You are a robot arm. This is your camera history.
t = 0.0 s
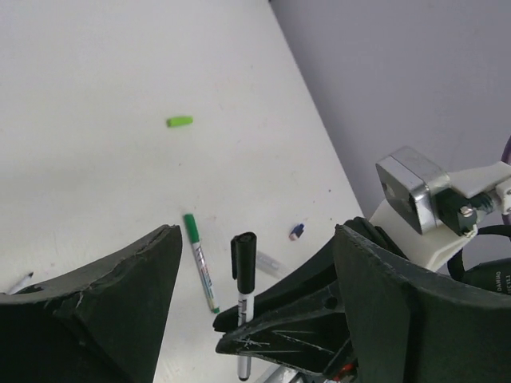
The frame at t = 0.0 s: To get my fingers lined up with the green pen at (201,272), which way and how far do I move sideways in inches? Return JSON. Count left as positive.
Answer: {"left_in": 3.0}
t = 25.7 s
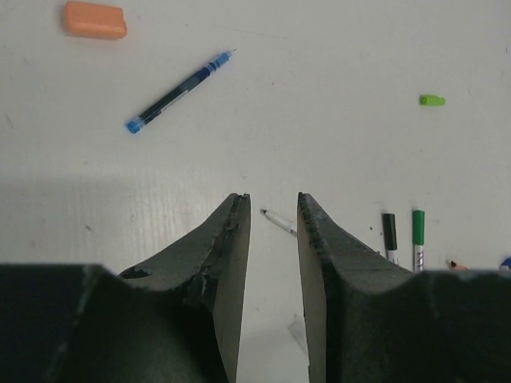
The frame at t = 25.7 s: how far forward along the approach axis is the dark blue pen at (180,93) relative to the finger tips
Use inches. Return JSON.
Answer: {"estimate_in": 6.3}
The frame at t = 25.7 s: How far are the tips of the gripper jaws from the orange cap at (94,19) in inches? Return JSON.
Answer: {"estimate_in": 8.6}
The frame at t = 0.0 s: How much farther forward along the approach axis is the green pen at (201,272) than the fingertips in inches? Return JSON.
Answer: {"estimate_in": 4.3}
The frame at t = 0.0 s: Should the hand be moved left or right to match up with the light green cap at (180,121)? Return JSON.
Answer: {"estimate": "left"}
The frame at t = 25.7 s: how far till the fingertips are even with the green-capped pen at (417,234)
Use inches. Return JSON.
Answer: {"estimate_in": 5.4}
